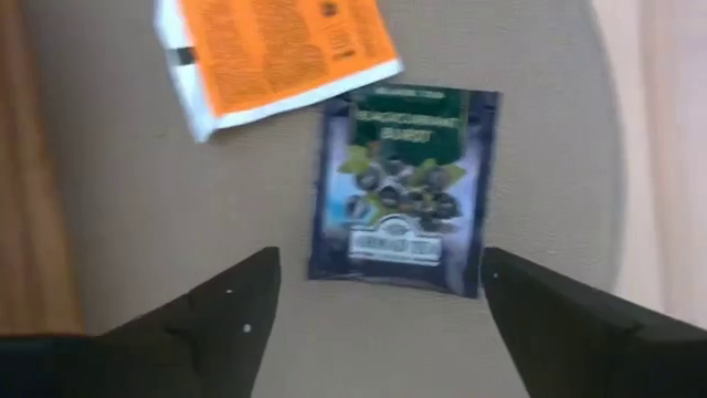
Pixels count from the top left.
**Question:** Locate a dark blue tea packet and estimate the distance from the camera (m). Return JSON.
**Answer:** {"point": [403, 192], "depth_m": 0.13}

**Question:** Give me the range from the camera to the spot at pixel (305,155). Report lengths in m. Round it. Return JSON.
**Answer:** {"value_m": 0.14}

